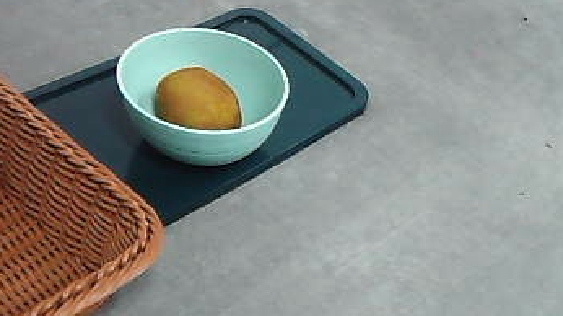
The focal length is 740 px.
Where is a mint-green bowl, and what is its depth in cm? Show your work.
Position in the image: (246, 65)
Endpoints: (118, 68), (277, 121)
Size in pixels = sqrt((277 - 118)**2 + (121 - 68)**2) = 168 px
Actual size ~ 12.0 cm
Distance = focal length * actual size / size in pixels = 740 * 12.0 / 168 = 52.9 cm
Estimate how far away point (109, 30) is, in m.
0.638
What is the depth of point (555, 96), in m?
0.694
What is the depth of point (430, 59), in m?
0.696
